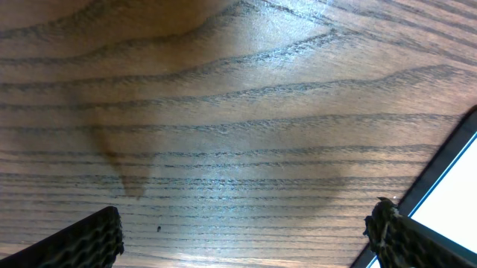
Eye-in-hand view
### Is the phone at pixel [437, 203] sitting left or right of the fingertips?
right

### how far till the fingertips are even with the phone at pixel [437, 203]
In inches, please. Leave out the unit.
1.0

